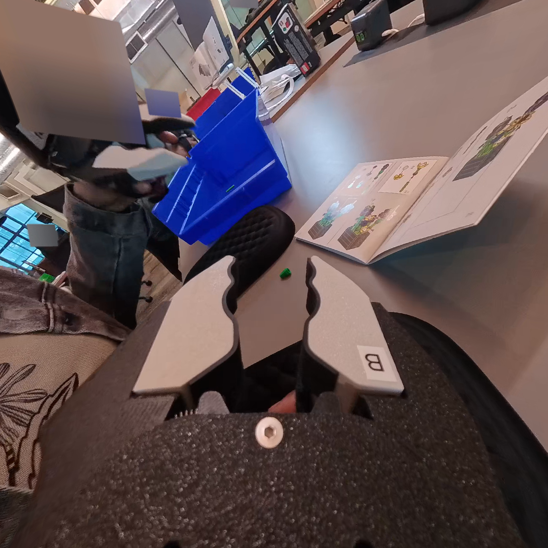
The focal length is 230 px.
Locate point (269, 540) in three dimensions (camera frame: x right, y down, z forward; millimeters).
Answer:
(-1, 43, 37)

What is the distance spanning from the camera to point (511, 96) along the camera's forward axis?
19.6cm

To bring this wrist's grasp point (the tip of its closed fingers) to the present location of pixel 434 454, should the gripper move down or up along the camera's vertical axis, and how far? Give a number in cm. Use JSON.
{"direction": "down", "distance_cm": 4.8}

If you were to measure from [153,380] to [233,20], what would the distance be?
21.936ft

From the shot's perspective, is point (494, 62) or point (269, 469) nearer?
point (269, 469)

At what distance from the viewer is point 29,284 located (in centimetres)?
27.0

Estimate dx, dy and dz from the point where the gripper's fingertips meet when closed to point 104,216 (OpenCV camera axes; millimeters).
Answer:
(-222, -67, 160)

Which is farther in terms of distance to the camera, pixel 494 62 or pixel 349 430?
pixel 494 62

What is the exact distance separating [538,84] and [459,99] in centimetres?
13.4

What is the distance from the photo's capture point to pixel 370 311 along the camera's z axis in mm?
88

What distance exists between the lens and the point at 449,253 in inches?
6.06

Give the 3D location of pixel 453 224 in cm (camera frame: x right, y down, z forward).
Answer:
(7.8, -2.1, 10.0)

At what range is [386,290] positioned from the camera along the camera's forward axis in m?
0.166

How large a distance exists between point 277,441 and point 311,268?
0.257ft

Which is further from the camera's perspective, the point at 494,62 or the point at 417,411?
the point at 494,62

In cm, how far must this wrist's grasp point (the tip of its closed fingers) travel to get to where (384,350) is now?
8.7

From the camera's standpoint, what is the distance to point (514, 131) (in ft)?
0.371

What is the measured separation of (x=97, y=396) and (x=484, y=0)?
59.6cm

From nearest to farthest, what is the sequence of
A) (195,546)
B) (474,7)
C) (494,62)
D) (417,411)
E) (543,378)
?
(195,546)
(417,411)
(543,378)
(494,62)
(474,7)

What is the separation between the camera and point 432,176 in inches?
7.71

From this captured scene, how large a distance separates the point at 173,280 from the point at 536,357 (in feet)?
8.673

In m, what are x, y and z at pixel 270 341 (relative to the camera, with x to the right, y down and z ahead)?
(-0.003, 0.059, 0.202)

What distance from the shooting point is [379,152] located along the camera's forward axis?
0.266 metres

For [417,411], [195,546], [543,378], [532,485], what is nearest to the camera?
[195,546]

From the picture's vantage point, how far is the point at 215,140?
0.533m

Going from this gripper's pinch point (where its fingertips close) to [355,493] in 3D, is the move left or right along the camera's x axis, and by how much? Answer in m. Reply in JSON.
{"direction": "right", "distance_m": 0.016}

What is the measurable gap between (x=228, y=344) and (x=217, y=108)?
168.0 cm
